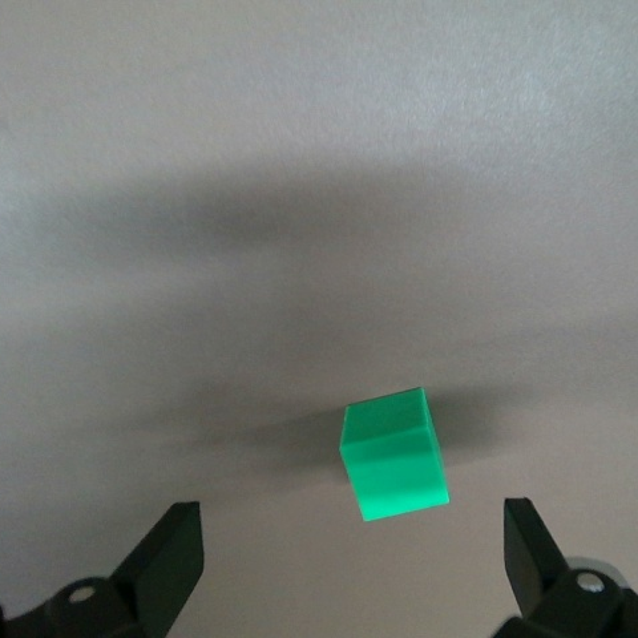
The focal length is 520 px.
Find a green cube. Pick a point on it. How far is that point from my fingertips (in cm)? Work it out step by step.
Where the fingertips would meet: pixel (353, 508), depth ≈ 16.4 cm
Green cube: pixel (392, 453), depth ≈ 19.1 cm
Forward = object depth - fingertip depth = 19.1 - 16.4 = 2.7 cm
Right of the fingertips ≈ 1.3 cm
Down from the fingertips ≈ -1.1 cm
Distance = √(forward² + right² + down²) = √(2.7² + 1.3² + (-1.1)²) = 3.2 cm
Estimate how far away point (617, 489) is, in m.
0.234
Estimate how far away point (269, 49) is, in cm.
17.6
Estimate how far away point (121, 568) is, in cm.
11.5
